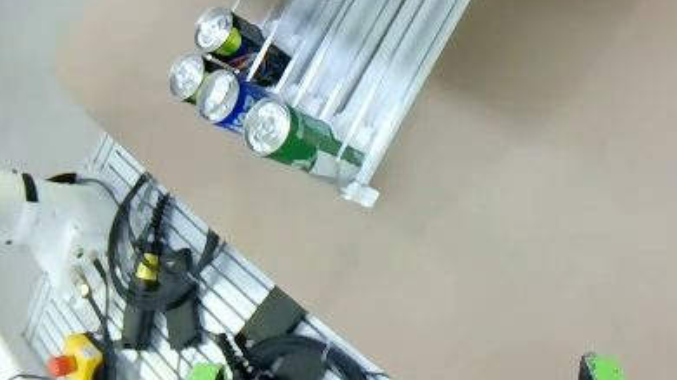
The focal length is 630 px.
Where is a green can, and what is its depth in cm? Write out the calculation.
Position in the image: (299, 141)
Opposite edges: (292, 165), (315, 118)
Size in the image = √((315 − 292)² + (165 − 118)²) = 52 px
True size ≈ 4.6 cm
Depth = focal length × true size ÷ size in the image = 630 × 4.6 ÷ 52 = 55.7 cm
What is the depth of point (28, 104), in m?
2.611
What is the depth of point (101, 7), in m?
0.933
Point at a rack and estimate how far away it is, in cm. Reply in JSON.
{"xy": [365, 45], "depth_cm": 67.1}
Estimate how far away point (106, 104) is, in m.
0.866
